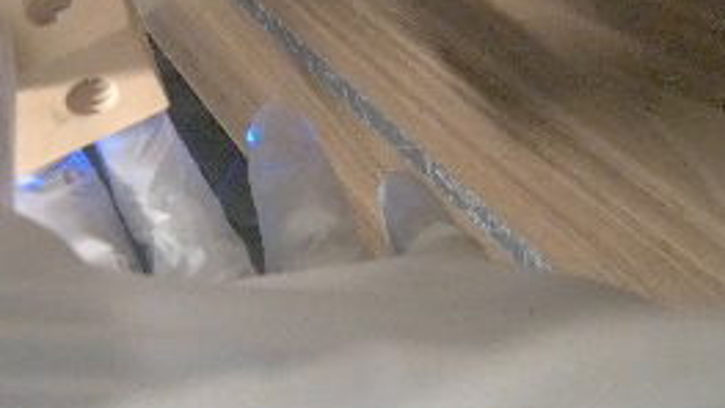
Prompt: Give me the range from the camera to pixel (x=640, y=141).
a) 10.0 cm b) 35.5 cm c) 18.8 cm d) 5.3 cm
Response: c)

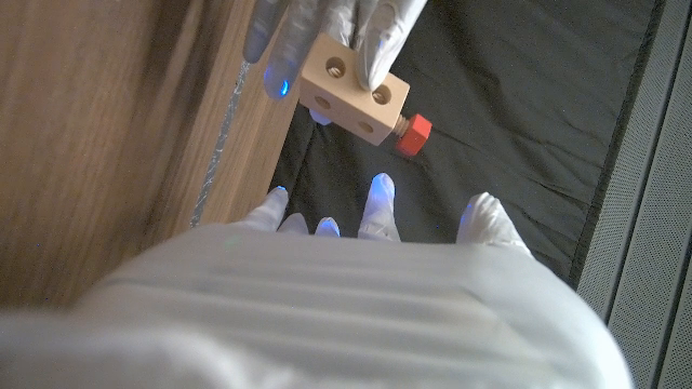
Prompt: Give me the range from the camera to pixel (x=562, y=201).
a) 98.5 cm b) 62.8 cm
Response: b)

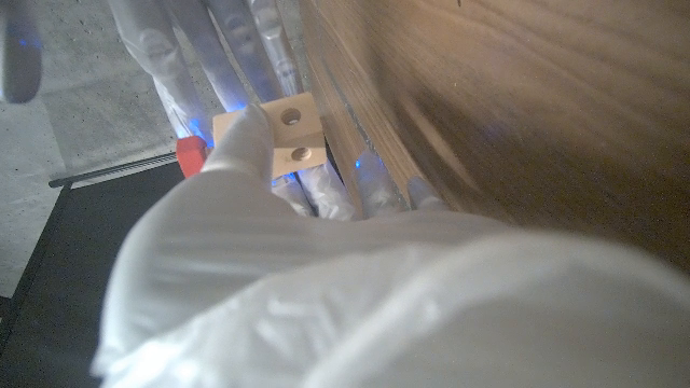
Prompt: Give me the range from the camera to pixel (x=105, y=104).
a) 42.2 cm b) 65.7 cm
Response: b)

